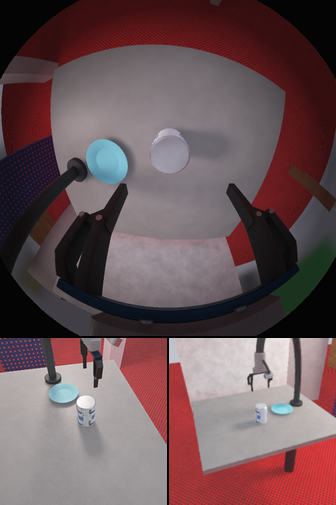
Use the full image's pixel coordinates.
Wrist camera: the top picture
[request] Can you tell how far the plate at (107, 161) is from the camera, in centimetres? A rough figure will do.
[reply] about 32 centimeters
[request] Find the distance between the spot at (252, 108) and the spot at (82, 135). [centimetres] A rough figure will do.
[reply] about 52 centimeters
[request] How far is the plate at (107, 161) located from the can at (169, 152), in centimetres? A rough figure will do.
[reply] about 22 centimeters
